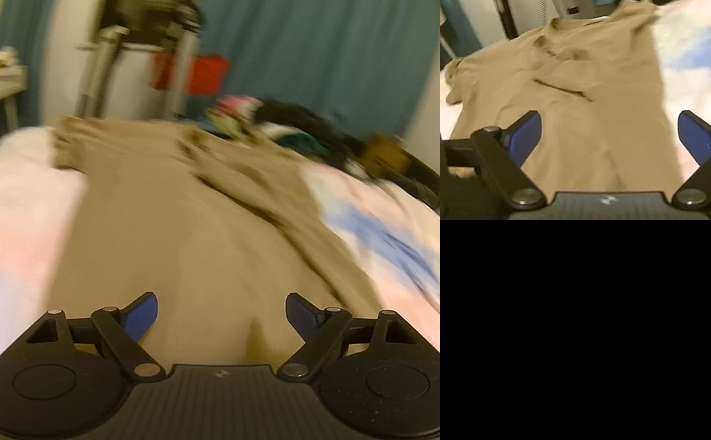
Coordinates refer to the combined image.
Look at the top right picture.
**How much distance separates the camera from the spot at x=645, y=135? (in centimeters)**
34.1

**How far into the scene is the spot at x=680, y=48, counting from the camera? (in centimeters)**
44.9

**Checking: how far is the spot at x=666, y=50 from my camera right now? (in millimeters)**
463

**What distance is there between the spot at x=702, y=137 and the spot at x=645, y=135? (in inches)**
9.6

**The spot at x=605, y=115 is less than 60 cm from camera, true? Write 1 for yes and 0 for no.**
1

